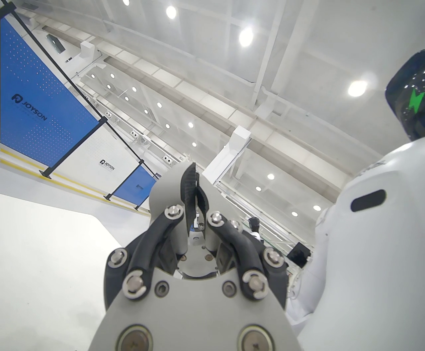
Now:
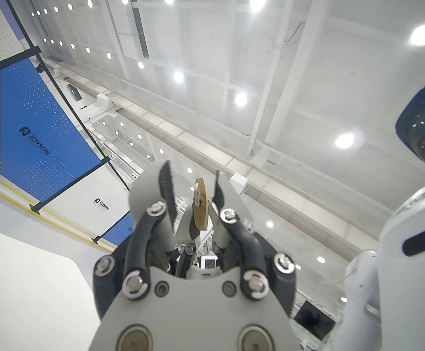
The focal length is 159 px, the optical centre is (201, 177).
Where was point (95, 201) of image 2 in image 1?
[101, 162]
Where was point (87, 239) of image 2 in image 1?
[100, 197]
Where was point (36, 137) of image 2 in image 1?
[30, 103]
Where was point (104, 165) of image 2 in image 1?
[103, 125]
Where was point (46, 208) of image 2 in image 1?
[56, 172]
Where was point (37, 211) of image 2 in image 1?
[48, 176]
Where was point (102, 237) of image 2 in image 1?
[113, 194]
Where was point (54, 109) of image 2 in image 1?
[41, 70]
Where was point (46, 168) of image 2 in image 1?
[47, 133]
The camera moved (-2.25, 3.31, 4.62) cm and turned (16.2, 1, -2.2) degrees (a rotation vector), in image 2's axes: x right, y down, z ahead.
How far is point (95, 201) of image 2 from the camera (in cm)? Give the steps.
Match in image 1: (101, 162)
Lens distortion: small
Corrected for the turn = (101, 162) rotated by (-16.2, -1, 2.2) degrees = (96, 203)
Shift in y = 203 - 201 = 2 px, too small to triangulate
Depth by eye ≈ 262.8 cm
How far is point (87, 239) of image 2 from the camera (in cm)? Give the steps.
Match in image 1: (100, 197)
Lens distortion: small
Corrected for the turn = (100, 197) rotated by (-16.2, -1, 2.2) degrees = (86, 242)
Shift in y = 242 - 239 = 3 px, too small to triangulate
Depth by eye ≈ 273.9 cm
